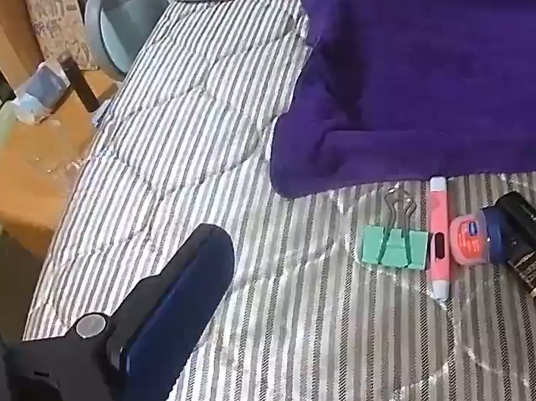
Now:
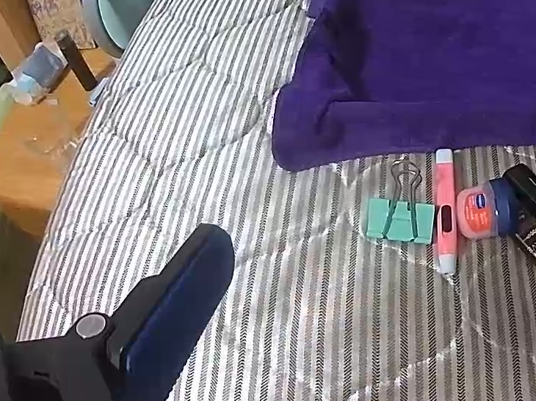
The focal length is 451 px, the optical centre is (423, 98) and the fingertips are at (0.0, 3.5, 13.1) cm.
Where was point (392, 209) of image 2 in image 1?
[386, 236]
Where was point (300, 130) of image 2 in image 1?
[298, 158]
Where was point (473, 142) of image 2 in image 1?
[468, 170]
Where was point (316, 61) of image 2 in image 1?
[313, 89]
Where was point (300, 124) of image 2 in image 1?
[298, 152]
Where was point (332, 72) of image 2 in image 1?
[330, 101]
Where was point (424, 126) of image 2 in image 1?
[419, 154]
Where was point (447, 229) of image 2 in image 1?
[440, 256]
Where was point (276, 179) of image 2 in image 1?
[274, 205]
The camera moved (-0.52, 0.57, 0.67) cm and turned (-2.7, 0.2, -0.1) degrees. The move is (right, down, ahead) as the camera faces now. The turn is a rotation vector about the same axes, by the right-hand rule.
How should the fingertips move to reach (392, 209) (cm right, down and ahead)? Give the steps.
In image 1: (386, 236)
Lens distortion: small
With the camera's turn undone = (386, 236) rotated by (2.7, -0.2, 0.1) degrees = (385, 213)
Parallax in x = 385 − 392 = -7 px, too small to triangulate
Depth by eye ≈ 28.3 cm
Right of the camera ≈ -2.0 cm
Down from the camera ≈ 7.2 cm
Offset = (right, down, depth) − fingertips = (-2.0, 7.2, 28.3) − (0.0, 3.5, 13.1) = (-2.0, 3.7, 15.2) cm
Between the fingers? no
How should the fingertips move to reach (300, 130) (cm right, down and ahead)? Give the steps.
In image 1: (298, 158)
Lens distortion: small
With the camera's turn undone = (298, 158) rotated by (2.7, -0.2, 0.1) degrees = (297, 136)
Parallax in y = 136 − 130 = 6 px, too small to triangulate
Depth by eye ≈ 29.2 cm
Right of the camera ≈ -8.2 cm
Down from the camera ≈ 2.2 cm
Offset = (right, down, depth) − fingertips = (-8.2, 2.2, 29.2) − (0.0, 3.5, 13.1) = (-8.2, -1.3, 16.1) cm
Between the fingers? no
